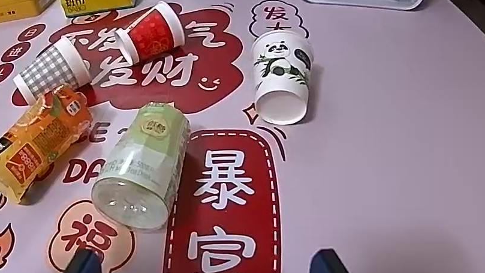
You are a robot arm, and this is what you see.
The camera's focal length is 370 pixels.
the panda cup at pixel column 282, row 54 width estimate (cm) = 5.8
